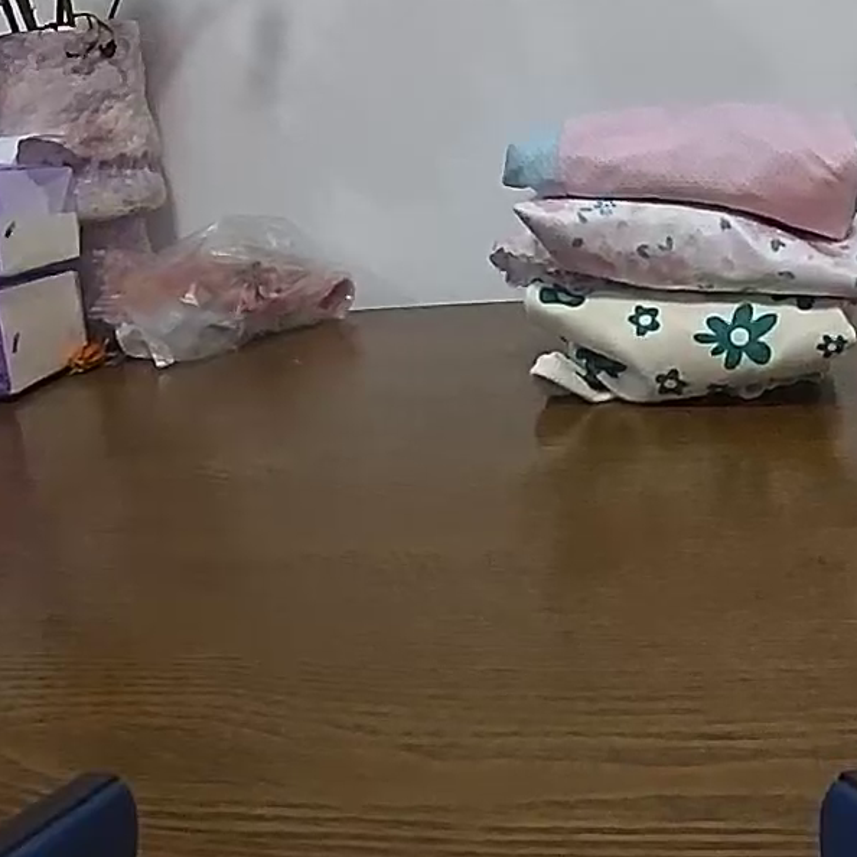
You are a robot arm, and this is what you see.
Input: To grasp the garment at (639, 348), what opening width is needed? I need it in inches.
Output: Approx. 1.9 inches.
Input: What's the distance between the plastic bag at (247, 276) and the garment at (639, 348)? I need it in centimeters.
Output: Approx. 31.6 centimeters.
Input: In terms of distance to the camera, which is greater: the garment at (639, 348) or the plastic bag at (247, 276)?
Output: The plastic bag.
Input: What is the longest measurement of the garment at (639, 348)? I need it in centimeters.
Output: Approx. 12.6 centimeters.
